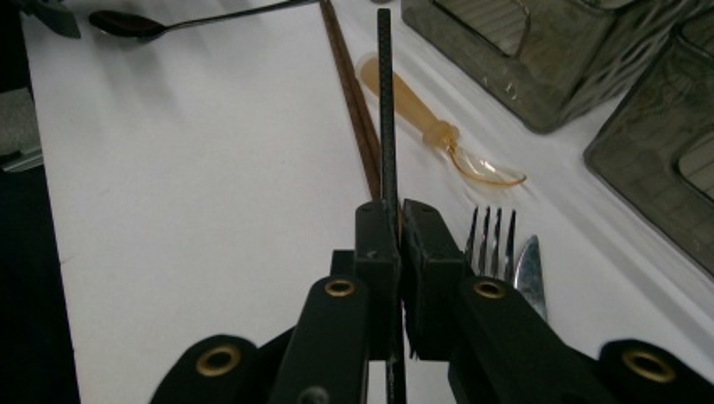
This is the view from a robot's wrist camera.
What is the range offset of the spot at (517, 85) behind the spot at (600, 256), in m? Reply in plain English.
The spot at (517, 85) sits 0.034 m further back.
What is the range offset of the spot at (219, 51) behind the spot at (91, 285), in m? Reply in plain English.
The spot at (219, 51) sits 0.092 m further back.
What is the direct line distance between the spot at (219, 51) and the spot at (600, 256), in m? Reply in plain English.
My estimate is 0.283 m.
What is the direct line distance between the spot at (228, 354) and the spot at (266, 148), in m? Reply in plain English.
Best guess: 0.178 m.
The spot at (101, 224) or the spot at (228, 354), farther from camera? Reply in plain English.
The spot at (101, 224).
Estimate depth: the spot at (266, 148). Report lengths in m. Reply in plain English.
Depth: 0.224 m.
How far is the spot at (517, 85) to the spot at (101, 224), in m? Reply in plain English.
My estimate is 0.249 m.
